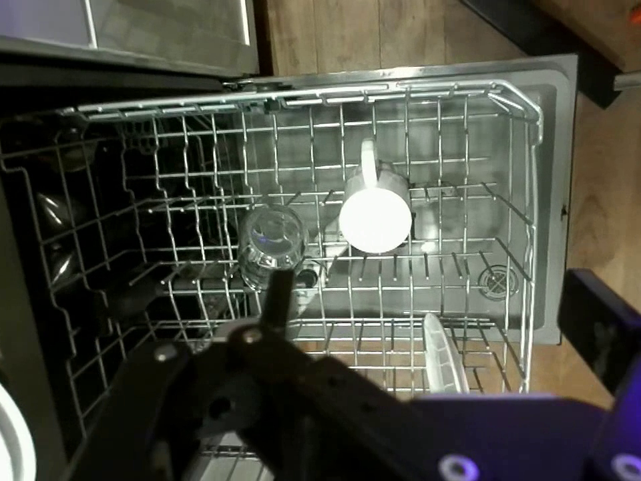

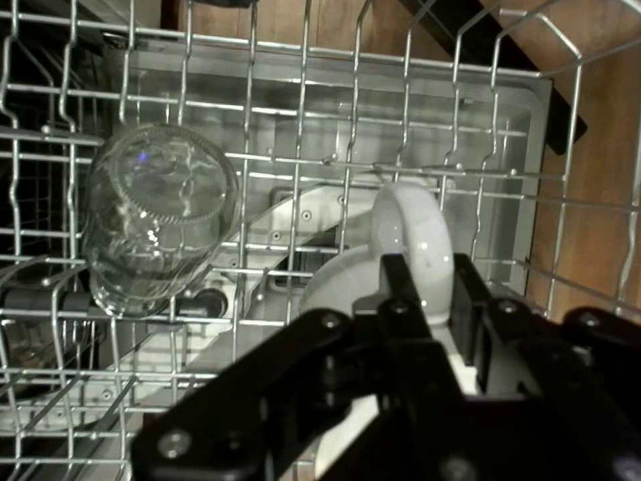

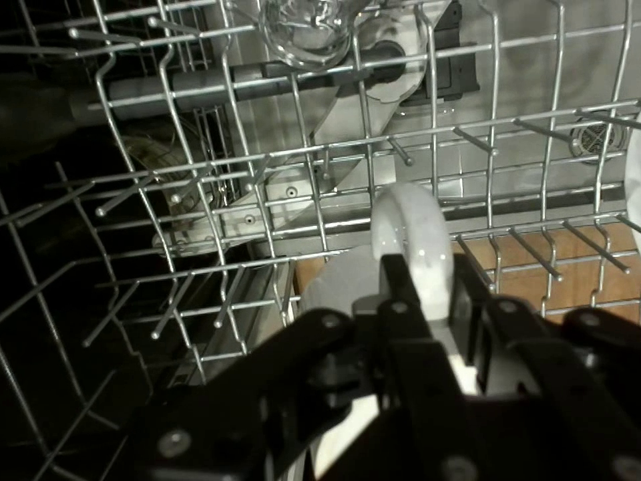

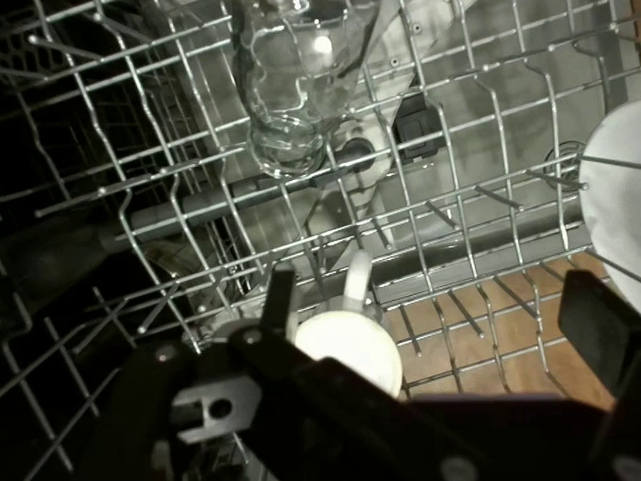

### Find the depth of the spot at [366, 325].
32.6 centimeters

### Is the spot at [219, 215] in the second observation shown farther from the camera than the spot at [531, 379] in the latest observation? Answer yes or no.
no

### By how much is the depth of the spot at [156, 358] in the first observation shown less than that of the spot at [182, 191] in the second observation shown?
15.6 centimeters

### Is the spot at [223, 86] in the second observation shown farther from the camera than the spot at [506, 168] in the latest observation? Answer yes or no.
yes

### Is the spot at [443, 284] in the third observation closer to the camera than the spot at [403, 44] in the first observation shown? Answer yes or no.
yes

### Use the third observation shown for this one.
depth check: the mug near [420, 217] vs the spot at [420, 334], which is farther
the mug near [420, 217]

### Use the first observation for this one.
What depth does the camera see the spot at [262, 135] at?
107.6 centimeters

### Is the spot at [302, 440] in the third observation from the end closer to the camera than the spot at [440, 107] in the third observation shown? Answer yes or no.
yes

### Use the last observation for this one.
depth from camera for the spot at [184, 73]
75.5 centimeters

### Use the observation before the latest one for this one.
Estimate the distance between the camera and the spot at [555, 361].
9.7 centimeters

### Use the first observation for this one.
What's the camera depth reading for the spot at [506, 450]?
8.2 centimeters

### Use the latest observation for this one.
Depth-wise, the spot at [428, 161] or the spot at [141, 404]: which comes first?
the spot at [141, 404]

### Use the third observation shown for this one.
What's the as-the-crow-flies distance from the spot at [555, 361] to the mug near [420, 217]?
7.9 centimeters

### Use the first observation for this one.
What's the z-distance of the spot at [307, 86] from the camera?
101.6 centimeters

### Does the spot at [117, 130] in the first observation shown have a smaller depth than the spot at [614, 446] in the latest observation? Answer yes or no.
no

